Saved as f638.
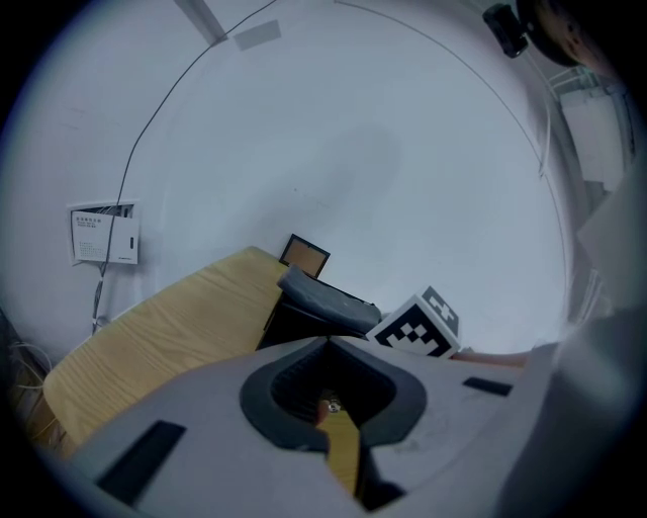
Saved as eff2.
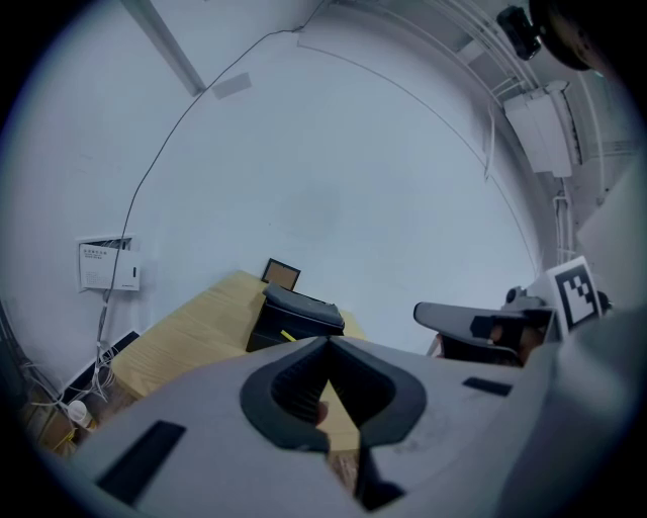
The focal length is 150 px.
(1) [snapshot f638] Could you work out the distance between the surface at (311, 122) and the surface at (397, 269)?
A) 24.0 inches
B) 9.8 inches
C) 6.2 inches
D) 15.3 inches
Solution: A
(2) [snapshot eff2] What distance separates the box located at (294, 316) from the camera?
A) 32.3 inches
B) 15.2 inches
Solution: B
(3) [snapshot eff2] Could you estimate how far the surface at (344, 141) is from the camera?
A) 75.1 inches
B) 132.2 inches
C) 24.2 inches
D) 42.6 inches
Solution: C
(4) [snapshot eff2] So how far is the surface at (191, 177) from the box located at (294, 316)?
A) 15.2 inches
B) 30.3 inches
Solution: B
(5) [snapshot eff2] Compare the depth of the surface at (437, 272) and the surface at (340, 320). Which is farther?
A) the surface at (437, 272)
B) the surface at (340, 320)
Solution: A
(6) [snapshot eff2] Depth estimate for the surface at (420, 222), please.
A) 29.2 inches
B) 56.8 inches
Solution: A
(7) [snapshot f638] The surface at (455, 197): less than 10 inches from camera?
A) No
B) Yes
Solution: A
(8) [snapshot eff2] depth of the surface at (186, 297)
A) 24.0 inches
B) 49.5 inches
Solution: A
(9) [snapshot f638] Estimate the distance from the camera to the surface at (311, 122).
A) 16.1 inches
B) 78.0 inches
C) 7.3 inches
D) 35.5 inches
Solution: A
